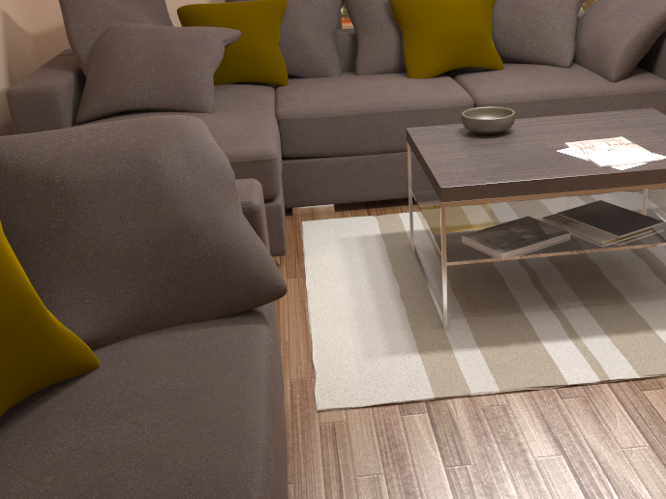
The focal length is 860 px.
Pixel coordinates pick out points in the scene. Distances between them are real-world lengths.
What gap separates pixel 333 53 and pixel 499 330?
7.92 ft

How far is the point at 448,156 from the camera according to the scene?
3.32 meters

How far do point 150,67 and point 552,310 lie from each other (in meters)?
2.28

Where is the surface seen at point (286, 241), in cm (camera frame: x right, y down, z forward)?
(-23, -4, 415)

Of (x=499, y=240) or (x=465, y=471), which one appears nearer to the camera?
(x=465, y=471)

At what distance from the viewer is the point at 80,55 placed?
446 centimetres

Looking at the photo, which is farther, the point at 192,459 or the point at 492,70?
the point at 492,70

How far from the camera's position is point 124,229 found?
2.07 metres

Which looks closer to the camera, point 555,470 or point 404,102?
point 555,470

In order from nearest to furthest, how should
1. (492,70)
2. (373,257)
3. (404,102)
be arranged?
1. (373,257)
2. (404,102)
3. (492,70)

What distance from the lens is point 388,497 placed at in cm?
231

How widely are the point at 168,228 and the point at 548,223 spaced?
1745mm

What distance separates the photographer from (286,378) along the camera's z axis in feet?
9.65

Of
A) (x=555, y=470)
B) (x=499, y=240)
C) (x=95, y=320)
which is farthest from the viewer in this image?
(x=499, y=240)

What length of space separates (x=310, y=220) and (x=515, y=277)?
4.07 ft

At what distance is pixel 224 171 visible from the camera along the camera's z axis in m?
2.28

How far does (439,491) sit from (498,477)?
0.57 feet

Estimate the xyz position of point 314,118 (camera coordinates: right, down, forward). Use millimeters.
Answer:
(-92, -645, 4259)

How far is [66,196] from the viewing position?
206cm

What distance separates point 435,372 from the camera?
289 cm

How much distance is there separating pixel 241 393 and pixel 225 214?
56 centimetres

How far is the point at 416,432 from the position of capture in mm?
2582

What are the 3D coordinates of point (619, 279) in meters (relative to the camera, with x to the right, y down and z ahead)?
(1.16, 0.12, 3.45)
